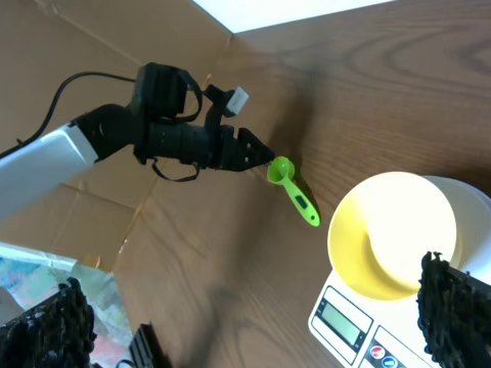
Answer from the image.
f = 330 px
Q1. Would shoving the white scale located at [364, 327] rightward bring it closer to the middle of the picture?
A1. No.

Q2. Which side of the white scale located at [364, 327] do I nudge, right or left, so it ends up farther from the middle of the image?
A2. Left.

